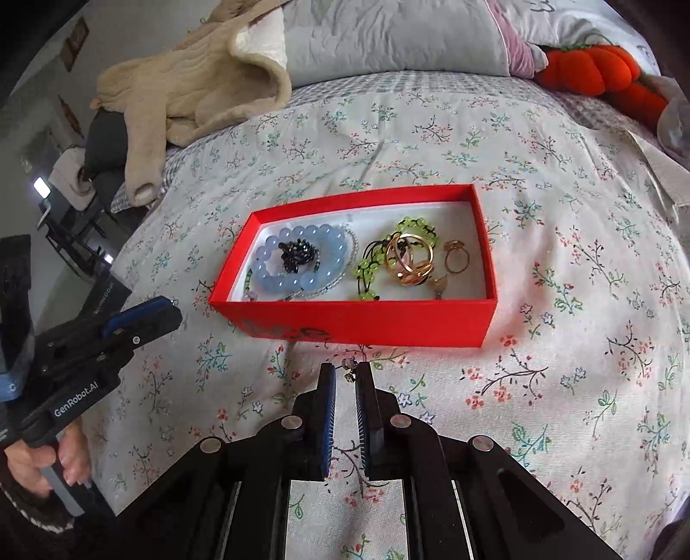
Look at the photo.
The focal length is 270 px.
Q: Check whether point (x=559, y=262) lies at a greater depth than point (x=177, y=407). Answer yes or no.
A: no
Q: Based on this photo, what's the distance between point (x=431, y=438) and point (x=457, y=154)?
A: about 13 in
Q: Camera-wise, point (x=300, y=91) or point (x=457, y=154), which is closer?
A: point (x=457, y=154)
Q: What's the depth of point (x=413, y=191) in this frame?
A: about 7 in
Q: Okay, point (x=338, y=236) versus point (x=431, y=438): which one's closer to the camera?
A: point (x=431, y=438)
